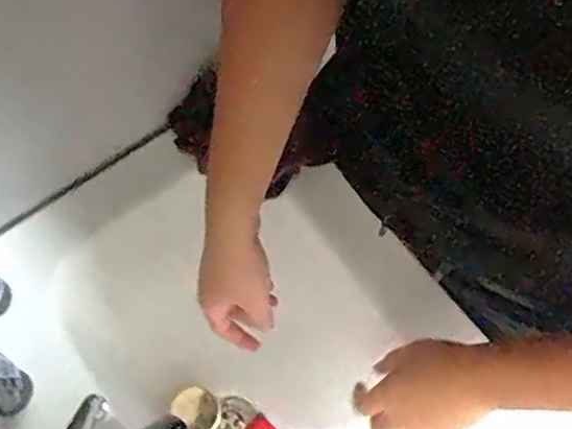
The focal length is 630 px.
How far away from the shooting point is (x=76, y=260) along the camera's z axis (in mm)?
688

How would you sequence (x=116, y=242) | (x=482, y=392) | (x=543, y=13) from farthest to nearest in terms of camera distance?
(x=116, y=242) > (x=482, y=392) > (x=543, y=13)

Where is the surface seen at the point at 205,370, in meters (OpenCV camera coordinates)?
(-0.097, 0.186, 0.755)

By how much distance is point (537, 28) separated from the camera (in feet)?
1.296

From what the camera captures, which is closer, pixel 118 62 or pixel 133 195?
pixel 118 62

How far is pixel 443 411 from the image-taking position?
1.707ft

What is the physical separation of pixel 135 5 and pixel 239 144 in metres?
0.213

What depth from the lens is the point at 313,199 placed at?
0.723m

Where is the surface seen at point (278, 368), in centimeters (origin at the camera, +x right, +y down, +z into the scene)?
(-1.0, 18.8, 76.6)

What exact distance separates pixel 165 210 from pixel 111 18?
224mm

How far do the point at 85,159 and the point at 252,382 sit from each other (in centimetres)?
32.5

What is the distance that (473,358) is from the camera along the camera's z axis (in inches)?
20.49

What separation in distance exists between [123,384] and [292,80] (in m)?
0.415

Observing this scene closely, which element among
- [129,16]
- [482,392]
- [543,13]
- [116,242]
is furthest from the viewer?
[116,242]

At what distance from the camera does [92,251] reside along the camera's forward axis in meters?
0.696

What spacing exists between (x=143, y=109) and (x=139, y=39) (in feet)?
0.268

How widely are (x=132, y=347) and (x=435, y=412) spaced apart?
1.197 feet

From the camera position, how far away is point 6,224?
2.279 ft

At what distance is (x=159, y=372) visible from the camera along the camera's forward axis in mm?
736

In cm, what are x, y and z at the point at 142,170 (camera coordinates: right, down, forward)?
(-16.7, -5.1, 73.5)

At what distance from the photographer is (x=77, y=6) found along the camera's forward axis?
590 millimetres

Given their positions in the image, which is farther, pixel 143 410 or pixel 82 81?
pixel 143 410

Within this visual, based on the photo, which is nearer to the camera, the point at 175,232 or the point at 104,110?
the point at 104,110
